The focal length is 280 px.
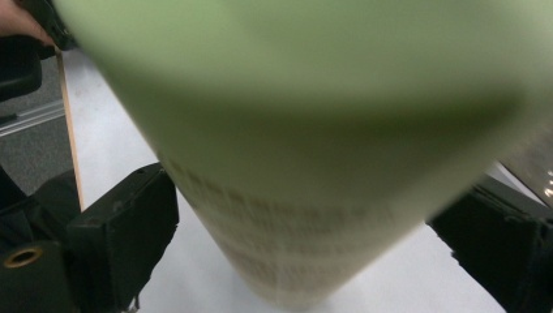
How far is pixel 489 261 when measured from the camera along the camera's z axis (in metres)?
0.069

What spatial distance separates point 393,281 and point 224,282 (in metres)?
0.108

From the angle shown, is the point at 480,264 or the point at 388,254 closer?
the point at 480,264

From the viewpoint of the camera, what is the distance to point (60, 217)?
29.1cm

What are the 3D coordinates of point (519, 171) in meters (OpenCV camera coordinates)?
(0.181, 0.011, 0.209)

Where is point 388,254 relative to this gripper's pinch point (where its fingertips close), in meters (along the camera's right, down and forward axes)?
(0.066, 0.060, 0.077)

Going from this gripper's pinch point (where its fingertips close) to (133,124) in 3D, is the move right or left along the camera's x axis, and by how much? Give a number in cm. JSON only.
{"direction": "left", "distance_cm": 13.8}

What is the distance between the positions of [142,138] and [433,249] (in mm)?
243

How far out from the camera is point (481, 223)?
0.231ft

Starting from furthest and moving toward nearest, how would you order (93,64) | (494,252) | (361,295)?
(93,64) > (361,295) > (494,252)

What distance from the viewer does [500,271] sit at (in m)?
0.067

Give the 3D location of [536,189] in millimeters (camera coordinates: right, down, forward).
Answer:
(187, 24, 202)

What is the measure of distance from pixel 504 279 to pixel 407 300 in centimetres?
12.7

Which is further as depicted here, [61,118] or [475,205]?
[61,118]

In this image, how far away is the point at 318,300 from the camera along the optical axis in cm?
17.5

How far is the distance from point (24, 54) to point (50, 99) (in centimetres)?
117.2

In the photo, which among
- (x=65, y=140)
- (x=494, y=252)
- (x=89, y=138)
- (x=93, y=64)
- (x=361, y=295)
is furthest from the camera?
(x=65, y=140)

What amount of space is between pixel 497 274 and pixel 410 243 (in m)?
0.136

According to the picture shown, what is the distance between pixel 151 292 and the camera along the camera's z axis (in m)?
0.179

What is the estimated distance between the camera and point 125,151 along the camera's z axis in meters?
0.239

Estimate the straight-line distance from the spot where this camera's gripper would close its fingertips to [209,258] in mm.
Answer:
114

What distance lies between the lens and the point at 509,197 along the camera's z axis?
0.231ft

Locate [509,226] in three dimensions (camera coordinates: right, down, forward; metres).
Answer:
(0.054, 0.016, 0.065)

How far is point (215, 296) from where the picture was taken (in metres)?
0.178

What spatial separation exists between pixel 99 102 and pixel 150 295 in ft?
0.625

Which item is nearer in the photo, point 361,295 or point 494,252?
point 494,252

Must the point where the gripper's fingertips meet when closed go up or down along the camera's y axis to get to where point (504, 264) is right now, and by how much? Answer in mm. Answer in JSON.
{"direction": "down", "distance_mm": 19}
